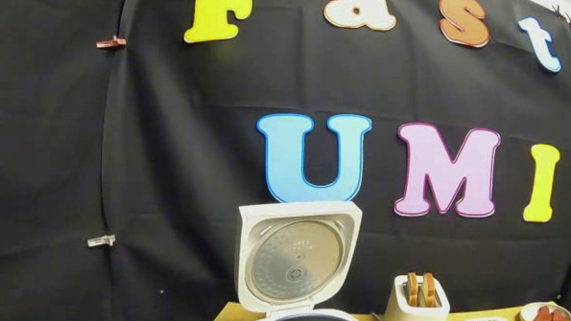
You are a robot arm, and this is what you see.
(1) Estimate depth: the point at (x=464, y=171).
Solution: about 85.4 cm
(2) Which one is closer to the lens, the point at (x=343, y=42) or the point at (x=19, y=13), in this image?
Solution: the point at (x=19, y=13)
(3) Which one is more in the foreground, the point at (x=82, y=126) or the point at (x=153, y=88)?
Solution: the point at (x=82, y=126)
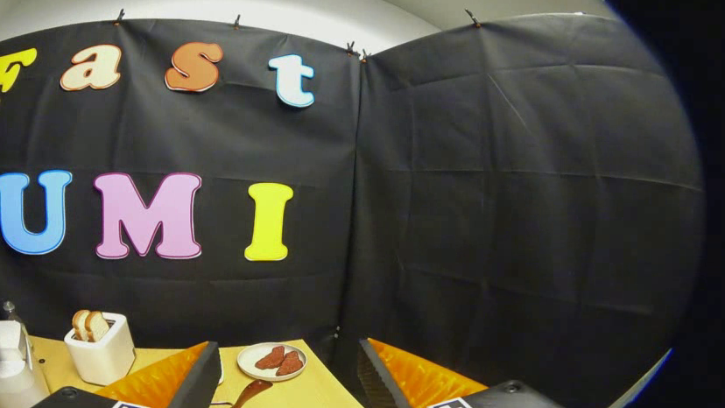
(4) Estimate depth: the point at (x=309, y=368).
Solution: about 64.6 cm
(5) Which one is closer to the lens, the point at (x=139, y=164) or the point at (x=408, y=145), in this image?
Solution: the point at (x=139, y=164)
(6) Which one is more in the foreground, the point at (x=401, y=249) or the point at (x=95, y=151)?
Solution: the point at (x=95, y=151)
